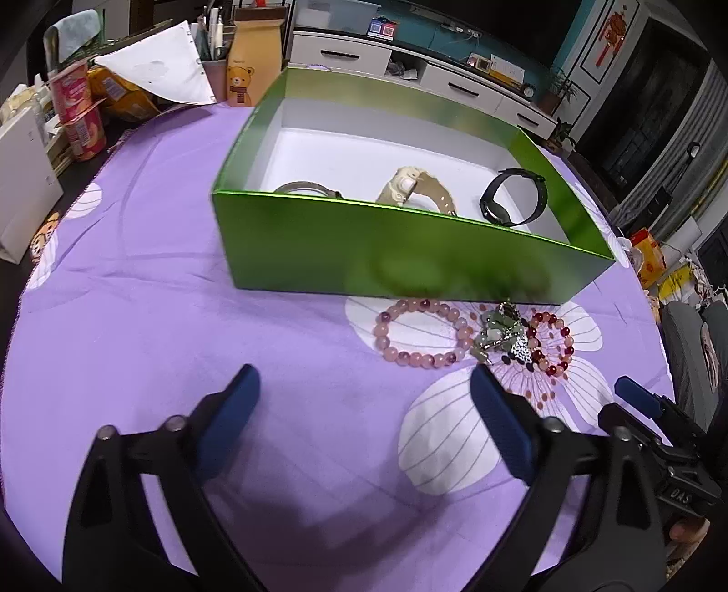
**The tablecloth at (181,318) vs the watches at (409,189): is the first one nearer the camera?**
yes

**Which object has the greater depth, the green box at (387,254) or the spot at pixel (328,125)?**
The spot at pixel (328,125), it's more distant.

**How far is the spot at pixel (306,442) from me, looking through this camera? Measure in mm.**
Depth: 121 millimetres.

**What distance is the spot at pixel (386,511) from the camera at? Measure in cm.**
Close to 10.8 centimetres.

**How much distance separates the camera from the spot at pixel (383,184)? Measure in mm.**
The spot at pixel (383,184) sits about 235 millimetres away.

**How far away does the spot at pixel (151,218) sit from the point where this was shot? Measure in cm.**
About 16.1 centimetres from the camera.

